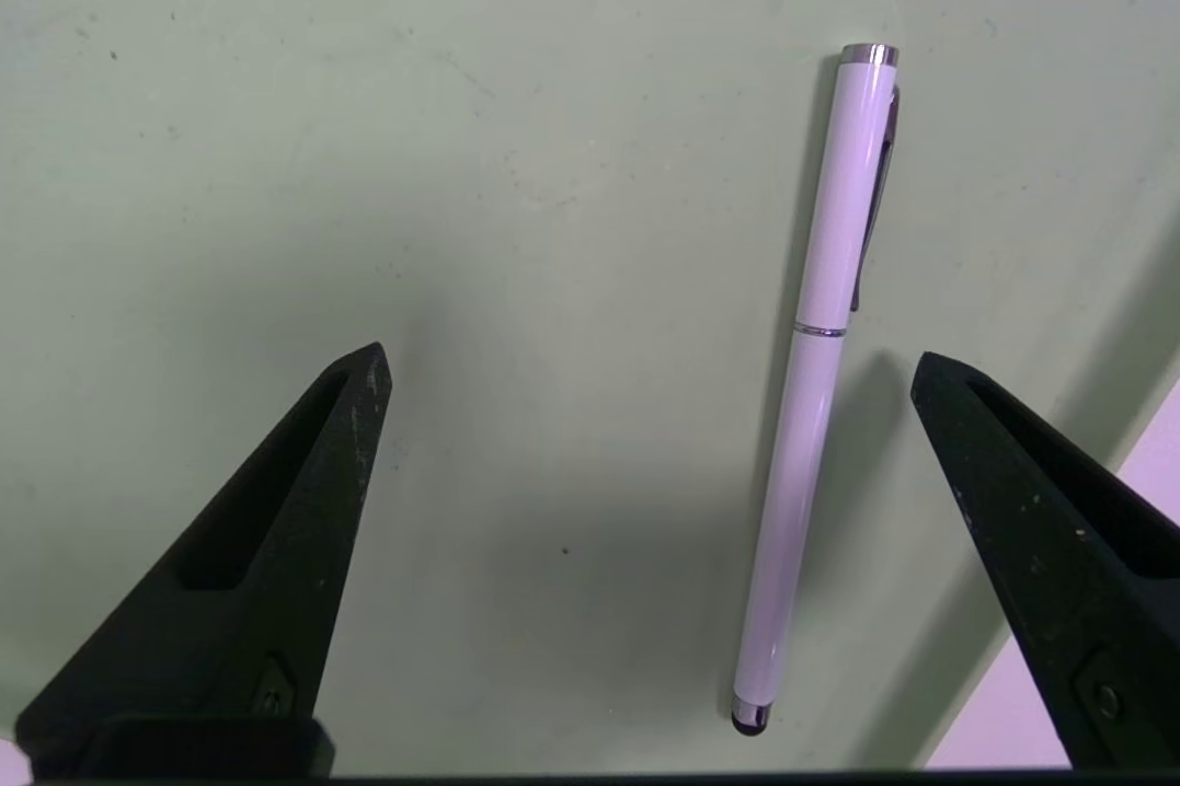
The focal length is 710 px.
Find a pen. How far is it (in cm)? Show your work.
Location: (820, 373)
Opposite edges: (756, 734), (875, 44)
Size in the image = √((875 - 756)² + (734 - 44)²) = 700 px
Physical size ≈ 13.5 cm
Depth = focal length · physical size / size in the image = 710 · 13.5 / 700 = 13.7 cm
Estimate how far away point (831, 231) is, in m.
0.120
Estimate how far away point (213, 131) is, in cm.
13.0
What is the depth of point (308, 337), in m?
0.140
